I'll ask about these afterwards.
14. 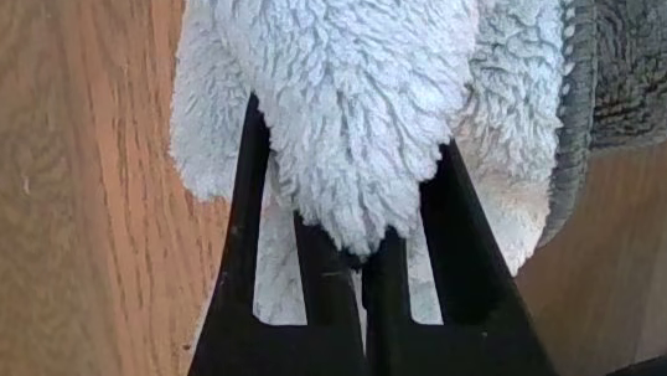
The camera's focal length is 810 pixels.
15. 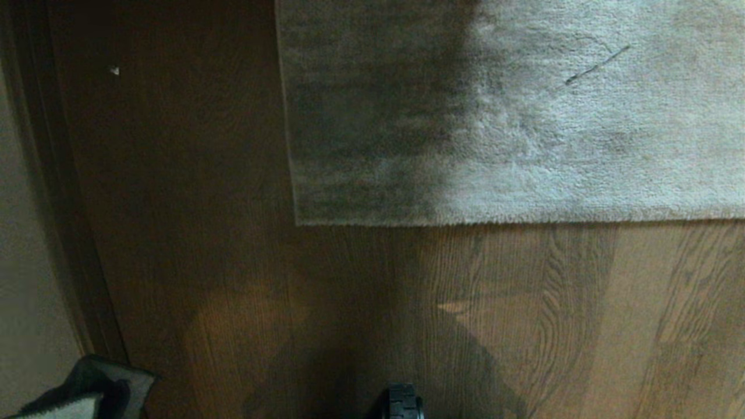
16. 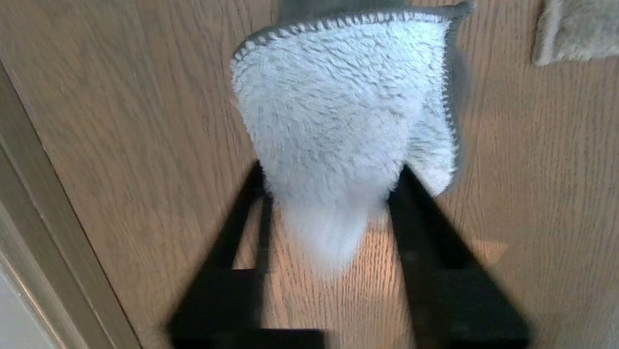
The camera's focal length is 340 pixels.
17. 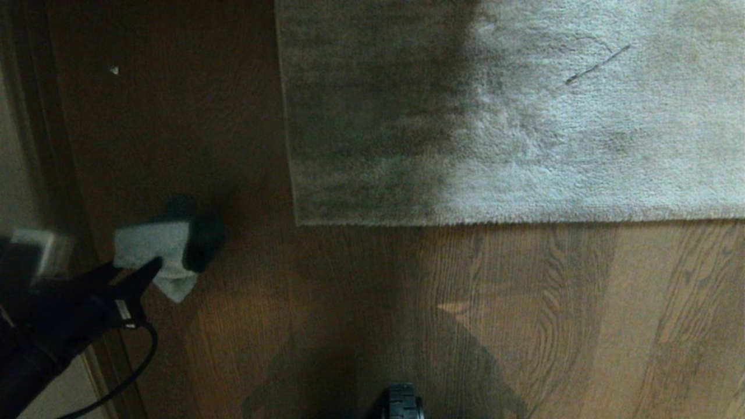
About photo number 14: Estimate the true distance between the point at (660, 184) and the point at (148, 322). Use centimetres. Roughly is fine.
35 centimeters.
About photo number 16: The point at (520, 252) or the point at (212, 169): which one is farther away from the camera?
The point at (520, 252).
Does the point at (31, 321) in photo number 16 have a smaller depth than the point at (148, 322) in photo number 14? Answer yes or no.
Yes.
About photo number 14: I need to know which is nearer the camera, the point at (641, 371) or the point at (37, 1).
The point at (37, 1).
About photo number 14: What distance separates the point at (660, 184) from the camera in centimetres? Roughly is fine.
53 centimeters.
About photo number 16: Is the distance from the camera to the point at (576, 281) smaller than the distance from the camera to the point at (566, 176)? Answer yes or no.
No.
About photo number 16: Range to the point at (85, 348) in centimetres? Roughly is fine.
32 centimeters.
